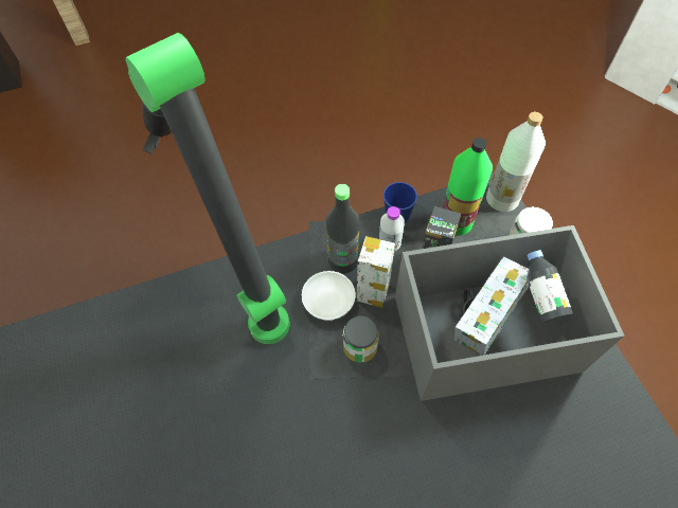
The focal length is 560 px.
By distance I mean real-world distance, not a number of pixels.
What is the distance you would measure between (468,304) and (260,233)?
1187 millimetres

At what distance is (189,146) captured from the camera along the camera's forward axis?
0.852 meters

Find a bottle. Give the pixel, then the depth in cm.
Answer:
(516, 164), 134.0 cm

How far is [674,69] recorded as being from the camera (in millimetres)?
2444

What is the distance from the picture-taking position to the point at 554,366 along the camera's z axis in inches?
47.09

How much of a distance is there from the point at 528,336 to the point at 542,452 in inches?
10.33

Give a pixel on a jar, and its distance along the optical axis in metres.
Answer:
[360, 339], 1.223 metres

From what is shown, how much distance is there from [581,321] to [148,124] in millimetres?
984

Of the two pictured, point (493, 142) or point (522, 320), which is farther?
point (493, 142)

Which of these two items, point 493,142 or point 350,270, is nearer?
point 350,270

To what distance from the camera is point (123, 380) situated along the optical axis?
4.218 ft

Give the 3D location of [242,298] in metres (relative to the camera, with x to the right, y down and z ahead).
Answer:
(-0.203, 0.094, 1.179)

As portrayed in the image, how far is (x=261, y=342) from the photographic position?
131.9cm

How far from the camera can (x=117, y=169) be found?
97.08 inches

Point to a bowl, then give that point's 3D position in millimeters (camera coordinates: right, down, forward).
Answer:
(328, 295), at (-25, 103, 1381)

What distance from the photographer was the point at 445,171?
2.436 meters

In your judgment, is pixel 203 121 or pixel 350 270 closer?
pixel 203 121

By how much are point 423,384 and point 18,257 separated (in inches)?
71.67

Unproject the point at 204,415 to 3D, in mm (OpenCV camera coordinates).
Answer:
(-296, 357, 1243)

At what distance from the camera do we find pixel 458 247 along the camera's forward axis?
119.5 centimetres

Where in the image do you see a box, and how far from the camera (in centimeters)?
(492,306), 118.2 centimeters
